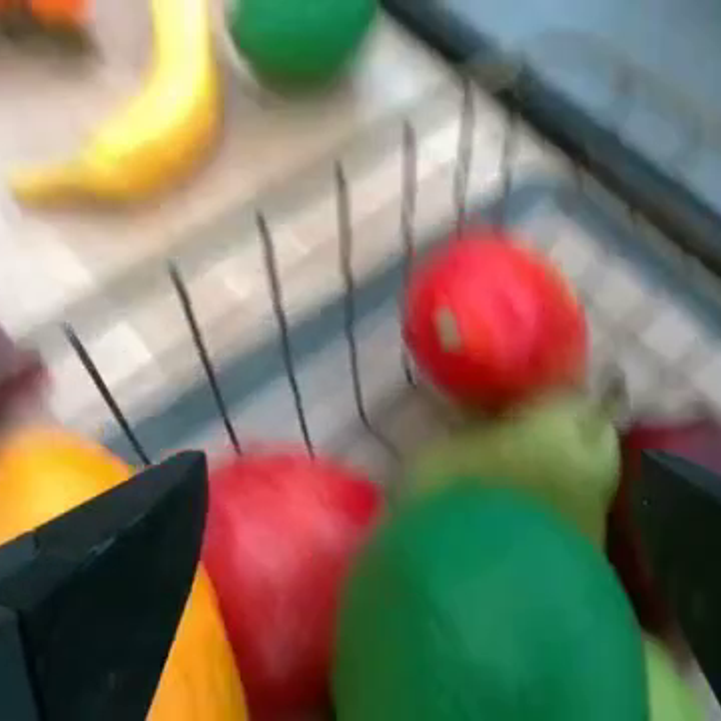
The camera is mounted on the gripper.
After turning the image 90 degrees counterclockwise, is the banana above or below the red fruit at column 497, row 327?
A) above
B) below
B
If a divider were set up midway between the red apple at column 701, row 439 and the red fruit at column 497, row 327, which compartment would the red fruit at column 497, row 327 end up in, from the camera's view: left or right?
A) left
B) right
A
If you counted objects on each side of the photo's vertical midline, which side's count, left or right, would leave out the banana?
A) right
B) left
A
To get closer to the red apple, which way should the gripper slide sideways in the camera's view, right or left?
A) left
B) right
B
